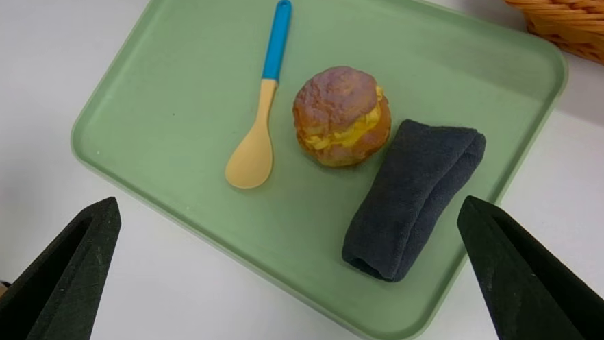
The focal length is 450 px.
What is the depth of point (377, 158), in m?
0.369
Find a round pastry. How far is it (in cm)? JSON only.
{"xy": [342, 103], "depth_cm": 32.8}
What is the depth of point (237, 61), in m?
0.428
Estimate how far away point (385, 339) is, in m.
0.338
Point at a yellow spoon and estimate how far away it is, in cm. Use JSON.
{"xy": [250, 163], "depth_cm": 39.7}
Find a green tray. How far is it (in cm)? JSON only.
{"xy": [466, 72], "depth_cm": 36.4}
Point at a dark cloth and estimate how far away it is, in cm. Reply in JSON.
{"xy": [433, 158], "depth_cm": 31.1}
